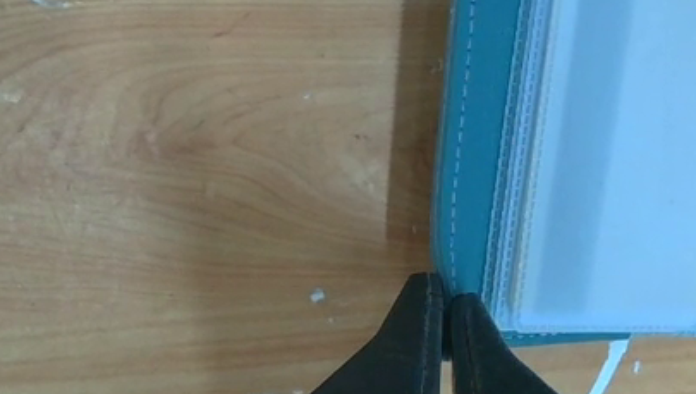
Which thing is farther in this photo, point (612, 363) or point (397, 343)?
point (612, 363)

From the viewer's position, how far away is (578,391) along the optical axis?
0.571 feet

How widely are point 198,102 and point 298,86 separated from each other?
19 mm

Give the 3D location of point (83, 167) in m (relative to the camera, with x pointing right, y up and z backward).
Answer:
(-0.049, 0.005, -0.147)

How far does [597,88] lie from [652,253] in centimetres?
4.0

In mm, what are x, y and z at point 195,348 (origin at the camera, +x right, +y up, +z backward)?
(-30, -31, -156)

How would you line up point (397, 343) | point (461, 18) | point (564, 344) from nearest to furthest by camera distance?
point (397, 343) < point (461, 18) < point (564, 344)

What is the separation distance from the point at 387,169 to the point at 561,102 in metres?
0.039

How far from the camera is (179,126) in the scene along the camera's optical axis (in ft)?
0.490

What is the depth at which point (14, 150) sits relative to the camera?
0.145 m

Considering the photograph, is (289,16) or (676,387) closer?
(289,16)

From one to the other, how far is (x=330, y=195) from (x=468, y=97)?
0.035m

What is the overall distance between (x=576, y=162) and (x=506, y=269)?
1.05 inches

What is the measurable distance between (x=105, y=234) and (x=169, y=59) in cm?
3.6

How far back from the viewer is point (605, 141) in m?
0.151

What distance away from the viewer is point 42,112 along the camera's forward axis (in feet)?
0.475

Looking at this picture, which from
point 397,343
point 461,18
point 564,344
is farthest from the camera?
point 564,344

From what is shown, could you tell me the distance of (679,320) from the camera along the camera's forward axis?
0.163 metres

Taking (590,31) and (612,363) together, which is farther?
(612,363)

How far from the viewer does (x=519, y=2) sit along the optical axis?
14.4 cm

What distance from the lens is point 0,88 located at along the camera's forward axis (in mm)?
143

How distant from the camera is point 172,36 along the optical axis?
14.7 centimetres

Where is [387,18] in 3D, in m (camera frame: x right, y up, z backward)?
(0.009, 0.036, -0.153)
